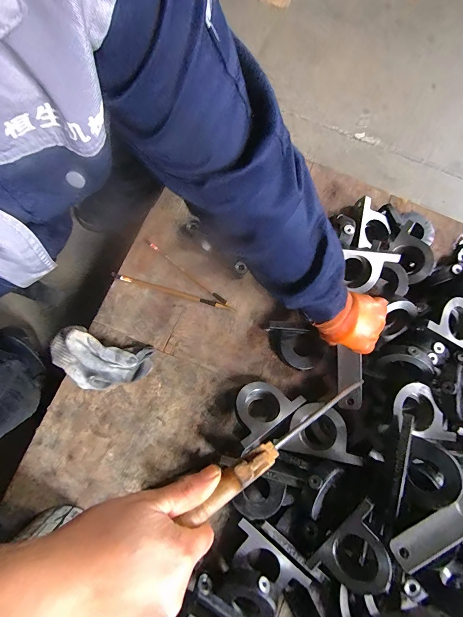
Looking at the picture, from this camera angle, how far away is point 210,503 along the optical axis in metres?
0.222

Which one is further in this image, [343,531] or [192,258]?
[192,258]

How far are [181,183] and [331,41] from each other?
1.074 m

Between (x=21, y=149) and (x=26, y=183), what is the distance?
0.027 m

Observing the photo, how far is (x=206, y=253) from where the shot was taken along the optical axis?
556 millimetres

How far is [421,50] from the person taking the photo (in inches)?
39.10

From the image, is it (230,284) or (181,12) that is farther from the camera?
(230,284)

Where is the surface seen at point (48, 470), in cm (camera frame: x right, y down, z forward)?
(-31.2, 27.7, 52.9)

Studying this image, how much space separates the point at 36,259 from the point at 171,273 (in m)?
0.379

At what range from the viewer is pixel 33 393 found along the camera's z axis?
0.540 meters

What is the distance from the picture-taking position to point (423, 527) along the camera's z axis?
1.442 feet

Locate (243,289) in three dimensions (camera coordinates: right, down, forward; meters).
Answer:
(0.024, -0.038, 0.608)

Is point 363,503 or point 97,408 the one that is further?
point 97,408

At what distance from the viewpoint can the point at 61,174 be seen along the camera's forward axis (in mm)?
235

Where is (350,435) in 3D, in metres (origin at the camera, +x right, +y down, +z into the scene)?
(0.203, 0.216, 0.526)

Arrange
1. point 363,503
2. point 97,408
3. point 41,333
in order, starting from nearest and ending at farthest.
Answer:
1. point 363,503
2. point 97,408
3. point 41,333

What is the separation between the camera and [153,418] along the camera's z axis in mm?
566

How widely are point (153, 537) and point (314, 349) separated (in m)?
0.464

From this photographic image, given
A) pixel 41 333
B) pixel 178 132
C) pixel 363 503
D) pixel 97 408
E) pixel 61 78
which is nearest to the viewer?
pixel 61 78

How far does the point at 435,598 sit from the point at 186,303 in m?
0.651

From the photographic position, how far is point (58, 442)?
1.770 ft

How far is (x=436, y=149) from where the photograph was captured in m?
0.880

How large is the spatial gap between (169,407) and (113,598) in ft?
1.336
